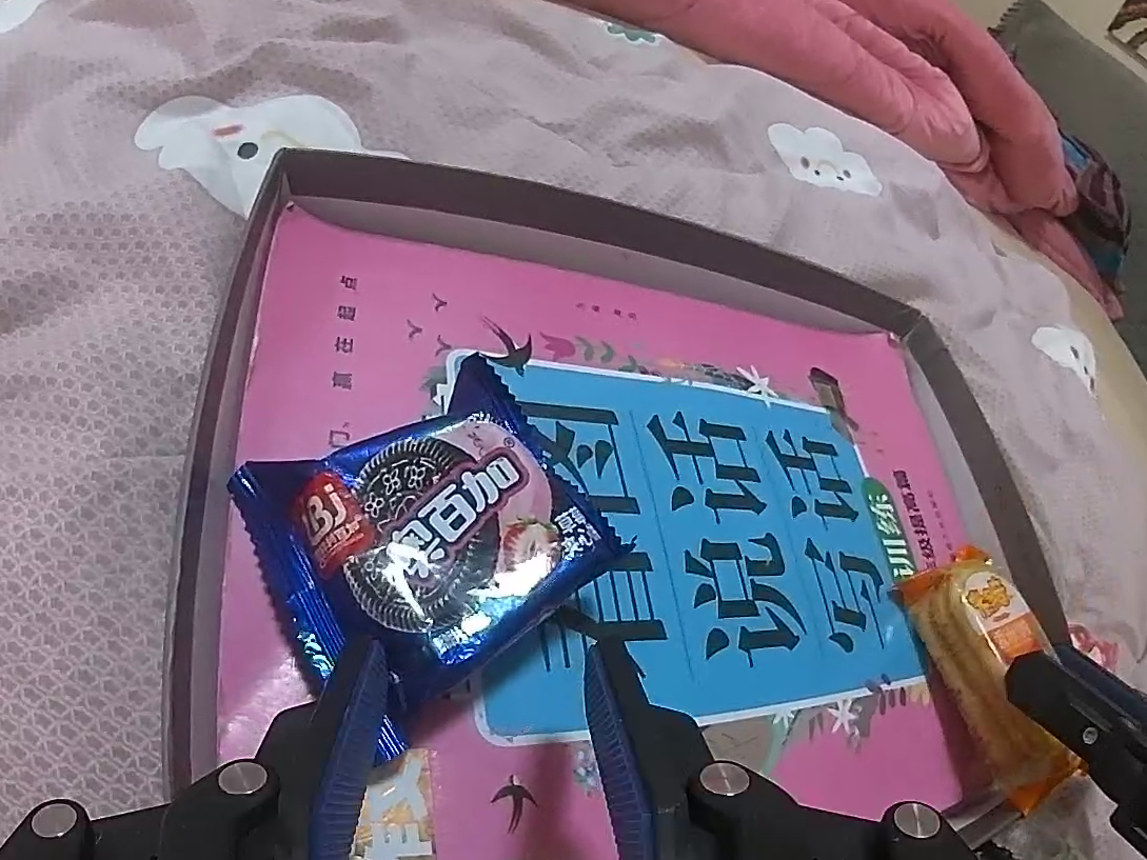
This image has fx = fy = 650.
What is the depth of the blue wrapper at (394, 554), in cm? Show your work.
True span ~ 6.9 cm
Endpoints: (290, 632), (543, 445)
Span in pixels = sqrt((543 - 290)**2 + (632 - 445)**2) = 315 px
Depth = focal length * true span / span in pixels = 650 * 6.9 / 315 = 14.2 cm
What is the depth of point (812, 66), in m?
0.525
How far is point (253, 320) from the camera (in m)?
0.166
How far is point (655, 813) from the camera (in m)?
0.072
